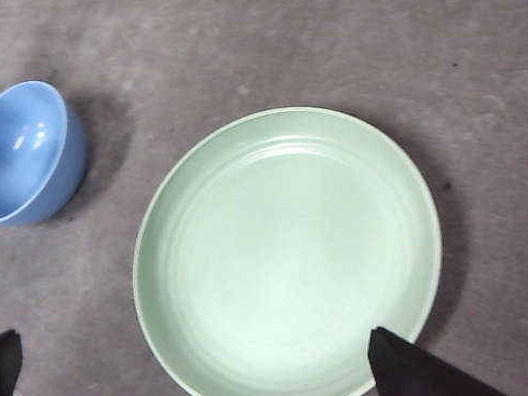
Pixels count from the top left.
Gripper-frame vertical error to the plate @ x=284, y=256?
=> 6.2 cm down
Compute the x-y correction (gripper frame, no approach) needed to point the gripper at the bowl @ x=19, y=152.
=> 17.4 cm left, 3.4 cm down
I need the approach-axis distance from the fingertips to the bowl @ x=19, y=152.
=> 37.5 cm
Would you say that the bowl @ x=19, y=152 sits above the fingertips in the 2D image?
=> yes
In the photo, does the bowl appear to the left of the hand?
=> yes
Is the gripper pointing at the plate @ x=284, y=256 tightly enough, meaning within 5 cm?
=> no
